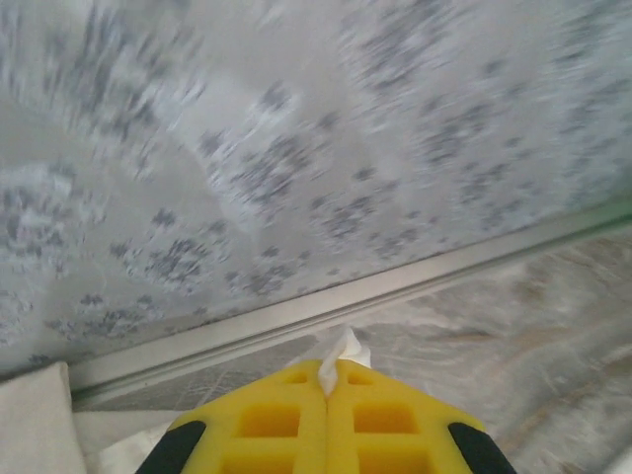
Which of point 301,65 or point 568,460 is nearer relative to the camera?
point 301,65

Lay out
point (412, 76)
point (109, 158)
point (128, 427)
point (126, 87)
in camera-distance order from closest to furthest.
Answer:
point (126, 87) < point (109, 158) < point (412, 76) < point (128, 427)

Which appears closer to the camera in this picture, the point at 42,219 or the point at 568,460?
the point at 42,219

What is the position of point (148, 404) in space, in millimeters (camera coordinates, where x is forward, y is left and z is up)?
(281, 126, -122)

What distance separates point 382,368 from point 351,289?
0.075m

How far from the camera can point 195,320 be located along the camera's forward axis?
31.7cm

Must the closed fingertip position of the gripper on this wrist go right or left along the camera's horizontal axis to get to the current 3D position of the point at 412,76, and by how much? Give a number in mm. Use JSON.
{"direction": "right", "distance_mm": 42}

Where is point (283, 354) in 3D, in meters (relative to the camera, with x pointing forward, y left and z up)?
(0.314, 0.030, -0.094)

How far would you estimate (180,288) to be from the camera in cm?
26.6

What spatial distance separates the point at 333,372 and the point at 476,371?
0.288 metres

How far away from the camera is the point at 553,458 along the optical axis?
0.296 m

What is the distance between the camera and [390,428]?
2.84 inches

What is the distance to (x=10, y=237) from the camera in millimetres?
173

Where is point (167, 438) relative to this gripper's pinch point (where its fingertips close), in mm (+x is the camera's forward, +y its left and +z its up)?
(-34, 25, 4)

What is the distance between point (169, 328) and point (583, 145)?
14.37 inches

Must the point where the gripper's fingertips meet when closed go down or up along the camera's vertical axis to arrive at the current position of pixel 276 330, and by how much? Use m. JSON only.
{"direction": "down", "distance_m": 0.043}

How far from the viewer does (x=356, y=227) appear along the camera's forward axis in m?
0.286

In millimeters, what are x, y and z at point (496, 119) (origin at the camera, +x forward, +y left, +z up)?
(235, -107, 72)

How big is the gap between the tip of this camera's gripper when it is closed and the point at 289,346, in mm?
233

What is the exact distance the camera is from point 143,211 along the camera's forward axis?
191 millimetres

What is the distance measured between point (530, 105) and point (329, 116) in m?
0.138

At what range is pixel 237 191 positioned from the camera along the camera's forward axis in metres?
0.203

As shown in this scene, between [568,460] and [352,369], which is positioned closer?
[352,369]

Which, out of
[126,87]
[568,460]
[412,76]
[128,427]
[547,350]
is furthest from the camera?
[547,350]

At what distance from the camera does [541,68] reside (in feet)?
0.689

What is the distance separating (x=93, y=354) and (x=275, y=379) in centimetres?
28.3

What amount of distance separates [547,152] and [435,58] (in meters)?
0.171
